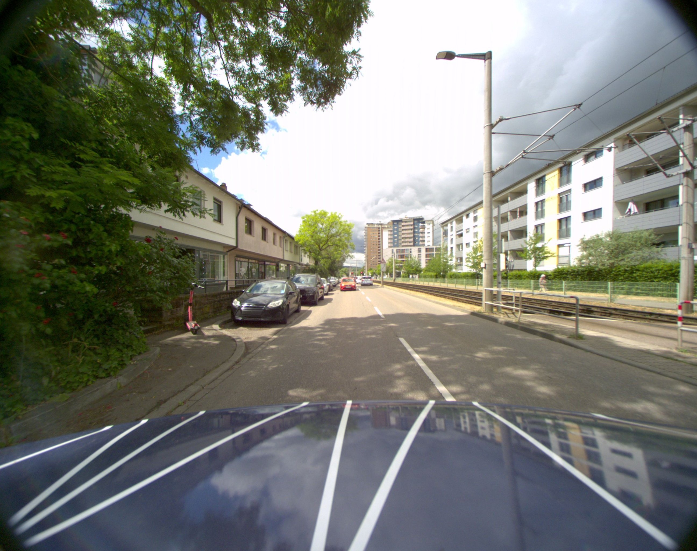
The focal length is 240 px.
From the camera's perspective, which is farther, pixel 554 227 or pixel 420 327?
pixel 554 227

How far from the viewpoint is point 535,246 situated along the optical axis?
2460 centimetres

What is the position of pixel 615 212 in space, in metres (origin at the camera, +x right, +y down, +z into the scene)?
(22.59, -5.57, 20.79)

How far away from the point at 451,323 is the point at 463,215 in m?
45.9

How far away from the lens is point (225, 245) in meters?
15.3

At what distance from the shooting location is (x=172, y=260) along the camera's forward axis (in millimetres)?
3970

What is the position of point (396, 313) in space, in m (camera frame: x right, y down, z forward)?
(2.16, 1.60, 11.32)

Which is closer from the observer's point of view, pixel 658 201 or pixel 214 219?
pixel 214 219

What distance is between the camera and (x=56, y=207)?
8.40 feet

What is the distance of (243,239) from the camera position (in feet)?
57.5

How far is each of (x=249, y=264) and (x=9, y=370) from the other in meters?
18.3

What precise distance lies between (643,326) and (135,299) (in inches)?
553

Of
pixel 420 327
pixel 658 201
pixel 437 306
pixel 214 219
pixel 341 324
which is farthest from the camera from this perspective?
pixel 658 201

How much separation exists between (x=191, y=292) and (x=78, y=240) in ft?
6.04

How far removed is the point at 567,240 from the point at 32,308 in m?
34.2

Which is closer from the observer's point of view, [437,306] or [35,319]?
[35,319]

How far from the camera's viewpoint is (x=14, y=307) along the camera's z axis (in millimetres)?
2057

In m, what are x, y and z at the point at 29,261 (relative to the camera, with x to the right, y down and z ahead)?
(-3.16, -0.16, 2.41)

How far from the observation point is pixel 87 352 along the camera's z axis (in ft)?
11.3

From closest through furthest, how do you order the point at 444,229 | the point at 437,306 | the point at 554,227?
the point at 437,306 → the point at 554,227 → the point at 444,229

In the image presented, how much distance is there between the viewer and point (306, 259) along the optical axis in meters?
44.7

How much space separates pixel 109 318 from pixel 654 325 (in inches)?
554

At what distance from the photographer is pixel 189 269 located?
4078 millimetres
